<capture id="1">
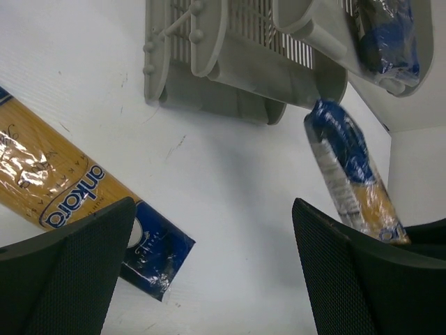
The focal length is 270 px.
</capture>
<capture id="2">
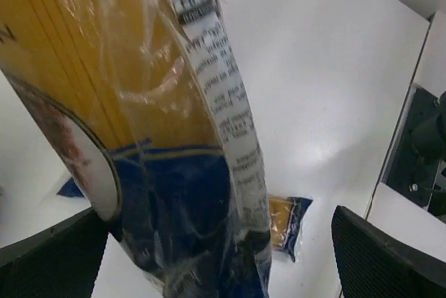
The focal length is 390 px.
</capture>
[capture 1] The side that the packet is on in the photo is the right.
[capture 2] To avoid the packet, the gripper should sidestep right.
